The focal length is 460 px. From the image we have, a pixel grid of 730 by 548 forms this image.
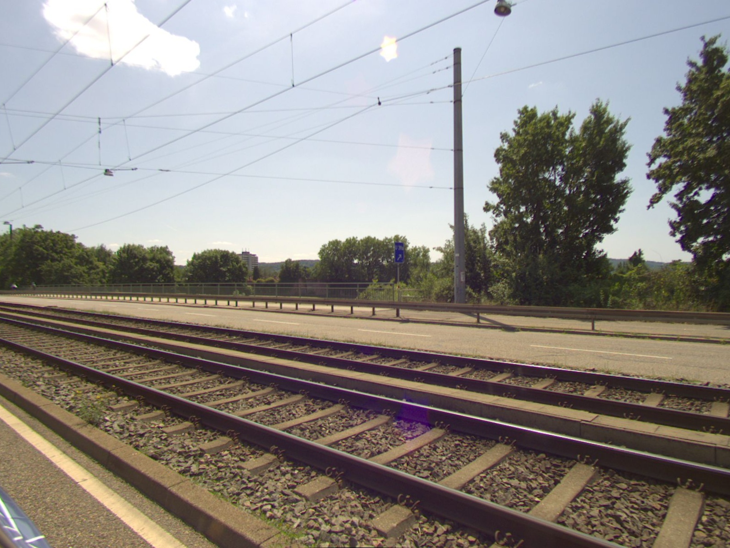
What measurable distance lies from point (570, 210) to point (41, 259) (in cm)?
8517

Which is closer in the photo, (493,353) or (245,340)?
(493,353)

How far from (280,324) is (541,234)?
553 inches

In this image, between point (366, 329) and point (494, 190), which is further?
point (494, 190)

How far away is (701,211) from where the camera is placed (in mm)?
16995

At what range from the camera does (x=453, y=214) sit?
22437mm

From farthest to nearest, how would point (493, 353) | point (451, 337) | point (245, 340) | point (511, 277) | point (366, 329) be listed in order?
point (511, 277) > point (366, 329) > point (451, 337) > point (245, 340) > point (493, 353)

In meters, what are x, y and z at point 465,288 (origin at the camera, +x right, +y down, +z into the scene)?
(4.86, 0.68, 22.13)

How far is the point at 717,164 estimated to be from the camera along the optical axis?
1708 cm

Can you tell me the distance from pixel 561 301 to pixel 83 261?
81982mm

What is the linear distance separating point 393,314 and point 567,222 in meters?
9.78

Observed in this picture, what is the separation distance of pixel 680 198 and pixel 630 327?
5.86 meters

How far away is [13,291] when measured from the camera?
2703 inches

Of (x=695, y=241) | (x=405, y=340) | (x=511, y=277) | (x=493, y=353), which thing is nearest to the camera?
(x=493, y=353)

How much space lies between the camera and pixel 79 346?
10.6m

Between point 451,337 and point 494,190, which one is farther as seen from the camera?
point 494,190

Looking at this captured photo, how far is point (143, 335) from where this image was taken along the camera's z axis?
12.4 m

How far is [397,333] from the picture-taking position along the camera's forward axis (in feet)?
49.2

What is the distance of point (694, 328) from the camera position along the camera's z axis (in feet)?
49.6

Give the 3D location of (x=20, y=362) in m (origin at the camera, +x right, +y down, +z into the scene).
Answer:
(-6.35, 1.58, 8.32)

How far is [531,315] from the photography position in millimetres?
15888

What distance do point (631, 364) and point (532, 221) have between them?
1974 centimetres

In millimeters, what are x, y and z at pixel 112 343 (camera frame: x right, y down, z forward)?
(-5590, 1498, 10013)
